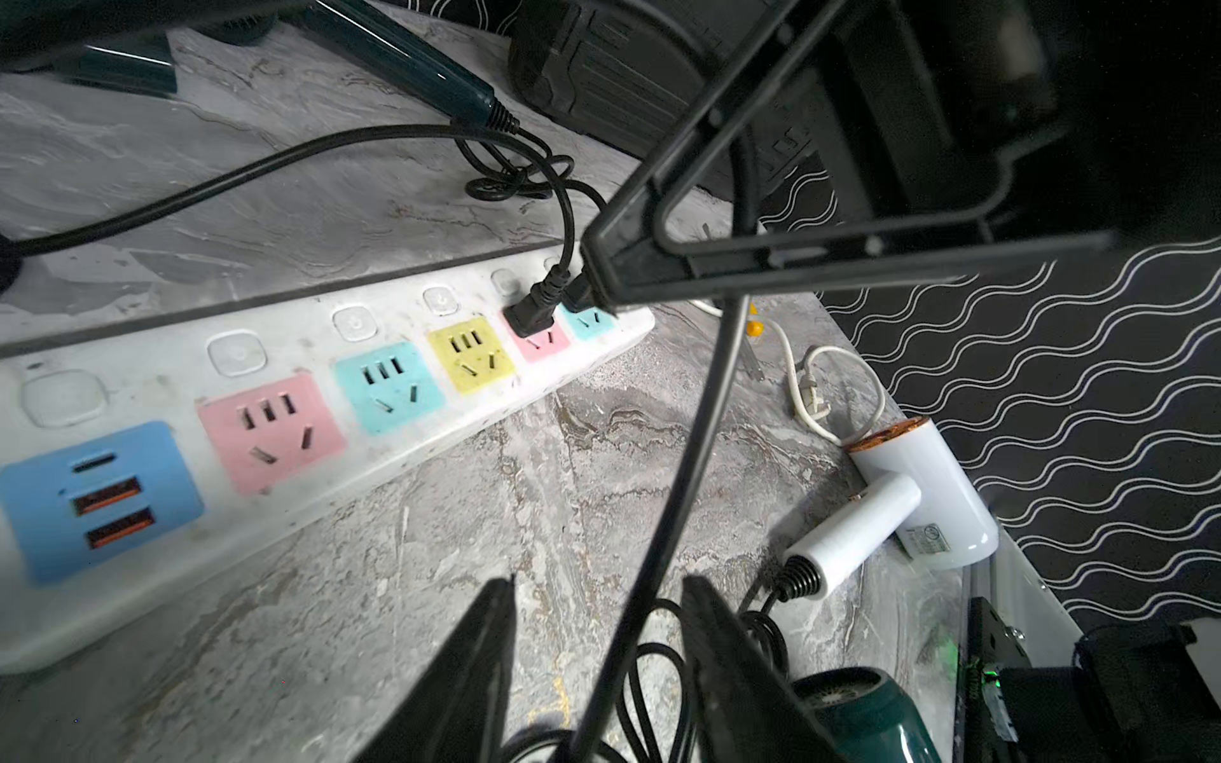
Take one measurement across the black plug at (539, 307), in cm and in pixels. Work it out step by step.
Real size ≈ 3.9 cm
Edge pixels: (513, 330), (567, 283)
Apparent size = √((567 − 513)² + (330 − 283)²) = 72 px
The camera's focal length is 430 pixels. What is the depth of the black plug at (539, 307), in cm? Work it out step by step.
Depth = focal length × real size ÷ apparent size = 430 × 3.9 ÷ 72 = 23.3 cm
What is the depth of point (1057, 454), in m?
0.526
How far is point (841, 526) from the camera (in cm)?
31.5
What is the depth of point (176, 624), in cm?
13.8
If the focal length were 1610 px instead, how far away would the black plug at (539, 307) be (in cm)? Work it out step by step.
Depth = focal length × real size ÷ apparent size = 1610 × 3.9 ÷ 72 = 87.2 cm
